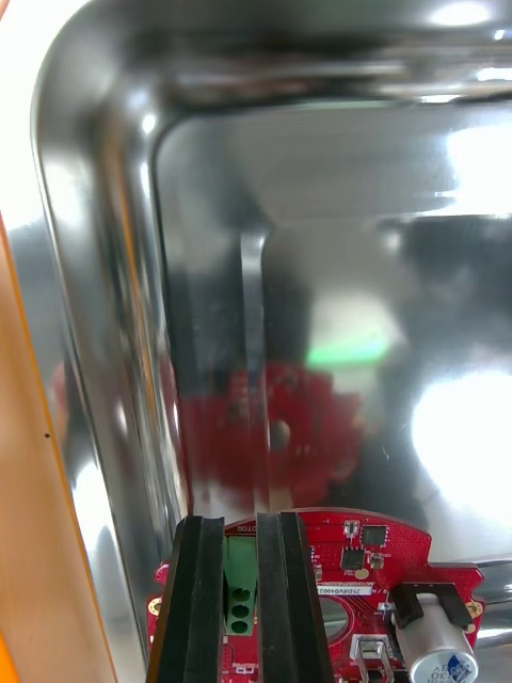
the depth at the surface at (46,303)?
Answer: 3.8 in
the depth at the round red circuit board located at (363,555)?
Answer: 4.1 in
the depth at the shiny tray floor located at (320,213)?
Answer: 4.7 in
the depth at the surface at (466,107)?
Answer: 4.4 in
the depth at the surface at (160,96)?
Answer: 4.0 in
